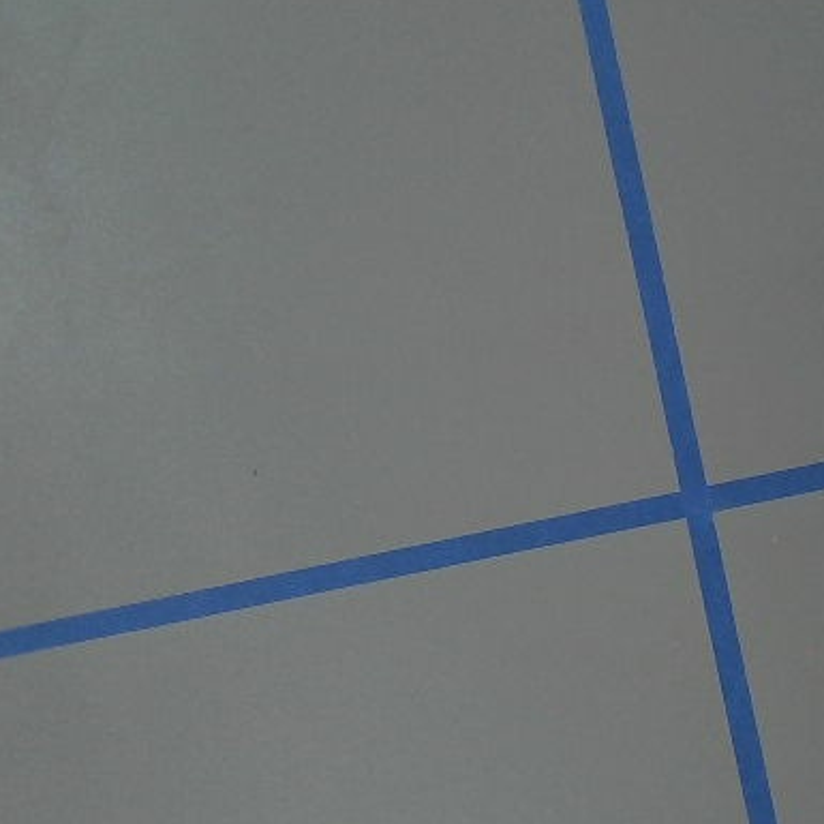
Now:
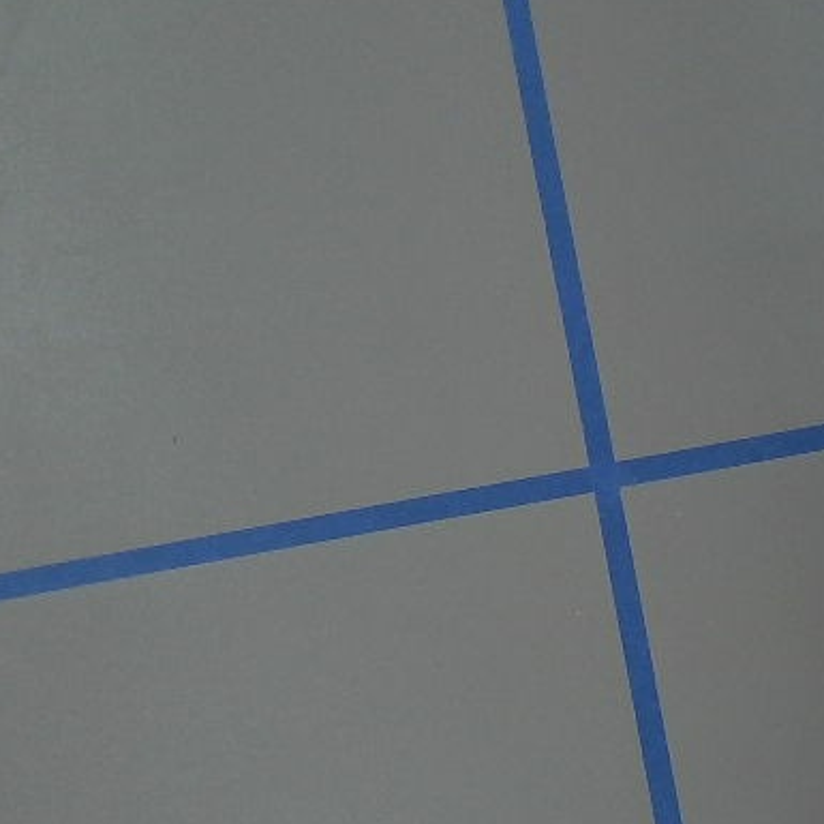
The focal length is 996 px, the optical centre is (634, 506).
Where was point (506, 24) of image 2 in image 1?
[581, 21]
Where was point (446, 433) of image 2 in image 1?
[531, 460]
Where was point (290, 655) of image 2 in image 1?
[380, 691]
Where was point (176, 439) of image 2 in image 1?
[257, 473]
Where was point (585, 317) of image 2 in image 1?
[672, 334]
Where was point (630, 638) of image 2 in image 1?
[726, 669]
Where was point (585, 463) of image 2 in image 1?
[675, 488]
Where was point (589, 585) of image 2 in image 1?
[683, 614]
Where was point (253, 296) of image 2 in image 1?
[328, 322]
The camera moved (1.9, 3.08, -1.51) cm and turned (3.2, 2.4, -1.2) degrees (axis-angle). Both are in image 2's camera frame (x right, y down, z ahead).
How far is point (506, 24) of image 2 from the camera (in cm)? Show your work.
Same point in image 1: (581, 21)
Lens distortion: small
Without the rotation = (581, 21) rotated by (-3.2, -2.4, 1.2) degrees = (550, 85)
Shift in y = 85 − 24 = 61 px
Pixels from centre = 85 − 506 = -421 px
Depth = (focal length × move down − pixels from centre × move ahead) / shift = (996 × 3.08 − (-421) × (-1.51)) / 61 = (3067.68 − 635.71) / 61 = 2431.97 / 61 = 39.9 cm
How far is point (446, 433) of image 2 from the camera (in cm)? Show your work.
Same point in image 1: (531, 460)
Lens distortion: small
Without the rotation = (531, 460) rotated by (-3.2, -2.4, 1.2) degrees = (489, 513)
Shift in y = 513 − 433 = 80 px
Pixels from centre = 513 − 506 = 7 px
Depth = (focal length × move down − pixels from centre × move ahead) / shift = (996 × 3.08 − 7 × (-1.51)) / 80 = (3067.68 − (-10.57)) / 80 = 3078.25 / 80 = 38.5 cm
